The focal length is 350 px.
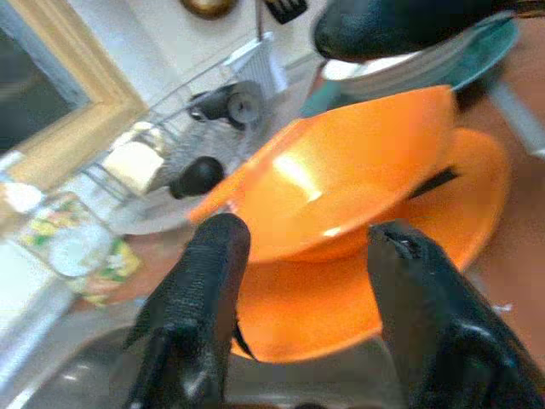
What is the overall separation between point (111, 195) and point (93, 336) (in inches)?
10.34

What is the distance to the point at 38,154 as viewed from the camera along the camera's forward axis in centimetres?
50.6

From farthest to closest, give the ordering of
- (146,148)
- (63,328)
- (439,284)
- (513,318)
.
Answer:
(146,148), (63,328), (513,318), (439,284)

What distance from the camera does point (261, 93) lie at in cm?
58.4

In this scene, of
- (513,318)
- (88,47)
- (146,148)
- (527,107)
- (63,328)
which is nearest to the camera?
(513,318)

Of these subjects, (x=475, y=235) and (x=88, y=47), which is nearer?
(x=475, y=235)

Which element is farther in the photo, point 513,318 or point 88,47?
point 88,47

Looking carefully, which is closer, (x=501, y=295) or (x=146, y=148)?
(x=501, y=295)

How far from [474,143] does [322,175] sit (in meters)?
0.120

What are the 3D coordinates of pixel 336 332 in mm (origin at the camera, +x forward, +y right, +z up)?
(175, 31, -64)

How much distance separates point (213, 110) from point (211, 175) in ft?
0.792

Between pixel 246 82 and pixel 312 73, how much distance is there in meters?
0.148

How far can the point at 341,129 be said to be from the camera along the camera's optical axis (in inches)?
11.85

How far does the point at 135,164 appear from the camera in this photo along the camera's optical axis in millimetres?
483

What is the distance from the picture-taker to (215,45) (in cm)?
75.5

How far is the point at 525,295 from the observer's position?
166 millimetres

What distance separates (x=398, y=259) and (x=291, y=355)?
114 mm

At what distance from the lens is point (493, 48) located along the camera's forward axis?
32.5 cm

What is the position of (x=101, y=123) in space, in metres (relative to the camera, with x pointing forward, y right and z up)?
(0.593, -0.304, 0.147)

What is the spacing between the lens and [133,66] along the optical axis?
0.697m

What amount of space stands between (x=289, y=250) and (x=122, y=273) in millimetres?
304

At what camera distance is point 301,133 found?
321mm

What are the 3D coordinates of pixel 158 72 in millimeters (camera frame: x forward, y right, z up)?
(757, -261, 300)
